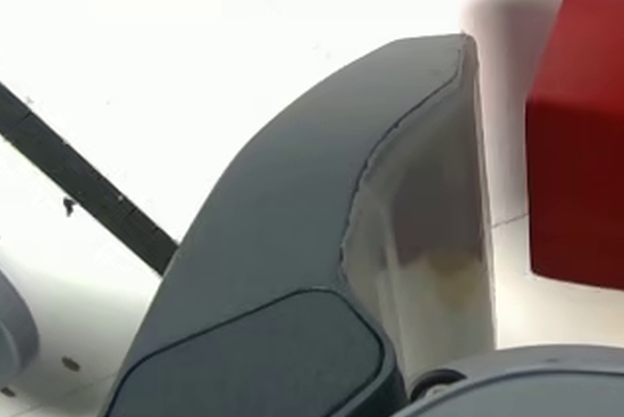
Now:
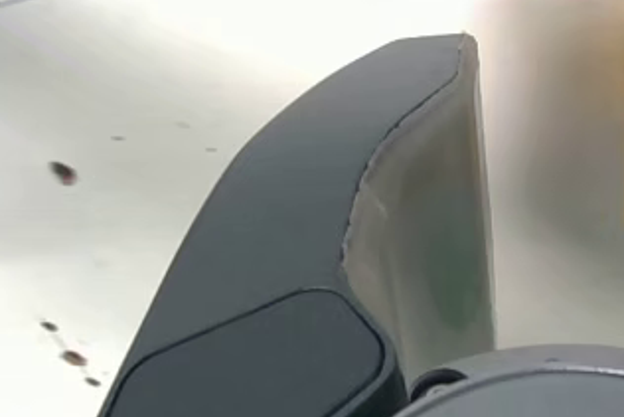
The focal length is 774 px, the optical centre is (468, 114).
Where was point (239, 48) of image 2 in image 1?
hidden
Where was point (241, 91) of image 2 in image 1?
hidden
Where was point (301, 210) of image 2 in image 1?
on the gripper
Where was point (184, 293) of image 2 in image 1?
on the gripper
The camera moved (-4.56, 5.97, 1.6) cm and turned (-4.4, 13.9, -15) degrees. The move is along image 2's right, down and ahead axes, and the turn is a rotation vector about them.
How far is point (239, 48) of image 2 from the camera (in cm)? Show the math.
Same point in image 1: hidden, so can't triangulate
Estimated depth ≈ 21.7 cm
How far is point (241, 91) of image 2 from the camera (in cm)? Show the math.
Same point in image 1: hidden, so can't triangulate
Estimated depth ≈ 22.6 cm
